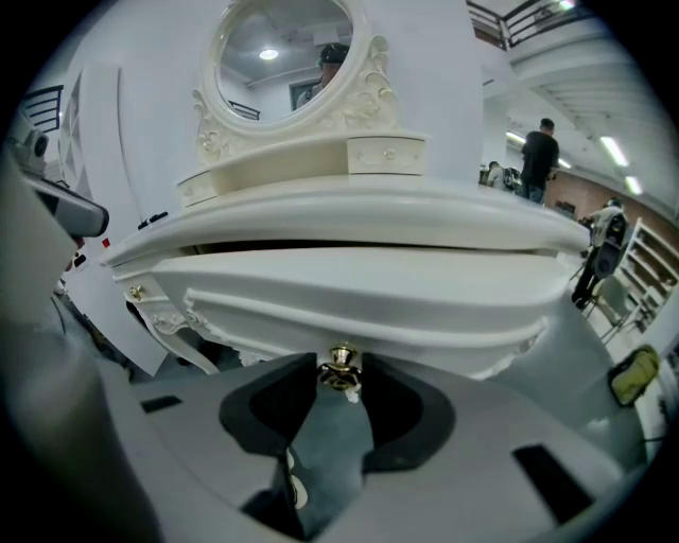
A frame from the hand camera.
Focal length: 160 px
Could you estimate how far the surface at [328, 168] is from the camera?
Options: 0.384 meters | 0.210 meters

0.384 meters

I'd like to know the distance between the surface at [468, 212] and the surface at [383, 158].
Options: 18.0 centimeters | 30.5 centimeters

30.5 centimeters

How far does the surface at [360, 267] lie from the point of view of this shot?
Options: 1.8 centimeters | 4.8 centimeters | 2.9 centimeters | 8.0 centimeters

8.0 centimeters

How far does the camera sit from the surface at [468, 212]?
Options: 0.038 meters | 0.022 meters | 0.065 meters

0.065 meters

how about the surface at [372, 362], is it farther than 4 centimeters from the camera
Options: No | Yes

Yes

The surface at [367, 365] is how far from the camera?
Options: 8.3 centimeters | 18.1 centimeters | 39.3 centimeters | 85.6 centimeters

8.3 centimeters

